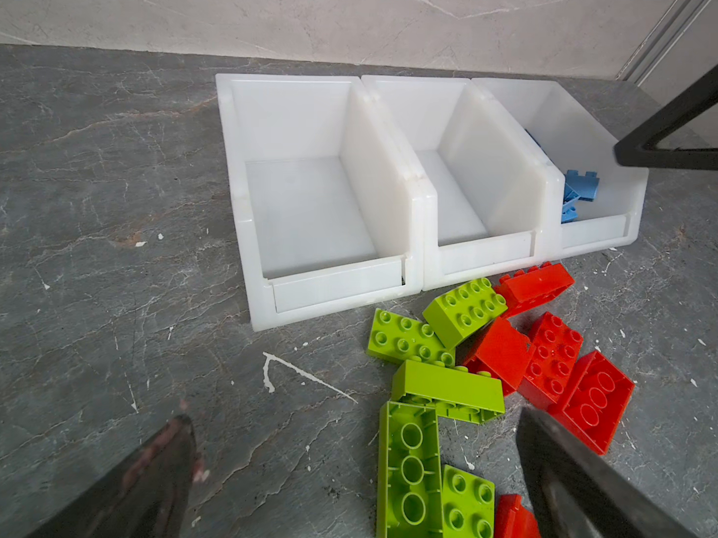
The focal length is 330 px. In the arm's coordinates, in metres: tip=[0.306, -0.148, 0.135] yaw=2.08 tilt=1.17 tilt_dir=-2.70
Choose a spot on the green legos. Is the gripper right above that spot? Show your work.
Green legos: at (447, 388)
Spot straight below the gripper: (321, 495)
Offset right in the picture ≈ 0.071 m
Offset up in the picture ≈ 0.050 m
Picture right, in the arm's axes = (cos(yaw), sin(yaw)) = (cos(2.08), sin(2.08)) = (-0.487, 0.873)
Picture up, in the arm's axes = (-sin(yaw), cos(yaw)) = (-0.873, -0.487)
Move = offset right * picture right + offset up * picture up = 0.071 * (-0.487, 0.873) + 0.050 * (-0.873, -0.487) = (-0.078, 0.038) m
Goal = tip + move = (0.306, -0.148) + (-0.078, 0.038) = (0.228, -0.110) m
Length of the move = sqrt((-0.078)^2 + 0.038^2) = 0.087 m
Lined up (within 0.02 m)? 0.087 >= 0.02, so no
